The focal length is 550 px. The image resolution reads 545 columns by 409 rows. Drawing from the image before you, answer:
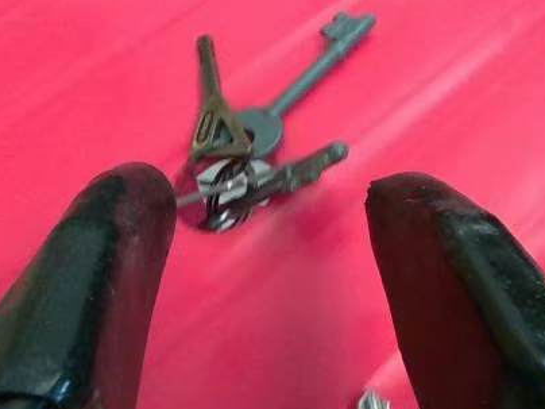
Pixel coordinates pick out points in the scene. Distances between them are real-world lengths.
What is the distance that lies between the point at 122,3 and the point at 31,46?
38mm

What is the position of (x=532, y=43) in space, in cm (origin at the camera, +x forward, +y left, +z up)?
(16.4, -7.7, 4.8)

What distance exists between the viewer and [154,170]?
106 millimetres

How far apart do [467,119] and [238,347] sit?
3.45 inches

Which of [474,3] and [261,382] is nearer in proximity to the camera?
[261,382]

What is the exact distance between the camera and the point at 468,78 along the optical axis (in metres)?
0.160

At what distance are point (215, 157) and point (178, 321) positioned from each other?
0.155ft

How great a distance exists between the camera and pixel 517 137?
5.78 inches

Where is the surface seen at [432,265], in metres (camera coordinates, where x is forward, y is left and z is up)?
(0.076, -0.022, -0.008)

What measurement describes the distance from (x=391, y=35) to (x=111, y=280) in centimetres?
13.9

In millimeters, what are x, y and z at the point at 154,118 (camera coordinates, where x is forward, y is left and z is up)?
(168, 38, 27)

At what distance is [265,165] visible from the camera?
15.0 cm

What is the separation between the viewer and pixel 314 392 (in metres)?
0.117

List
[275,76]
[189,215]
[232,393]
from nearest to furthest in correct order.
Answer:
[232,393] → [189,215] → [275,76]

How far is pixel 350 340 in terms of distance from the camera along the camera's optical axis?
4.77 inches

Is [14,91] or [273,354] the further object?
[14,91]

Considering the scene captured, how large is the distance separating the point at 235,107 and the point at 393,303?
0.082m

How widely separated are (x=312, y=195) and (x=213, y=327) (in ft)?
0.140

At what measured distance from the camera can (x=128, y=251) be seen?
0.071 meters

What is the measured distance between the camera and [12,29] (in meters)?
0.210

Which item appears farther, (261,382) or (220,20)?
(220,20)

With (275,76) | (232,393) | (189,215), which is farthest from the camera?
(275,76)

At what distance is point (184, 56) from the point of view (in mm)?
182
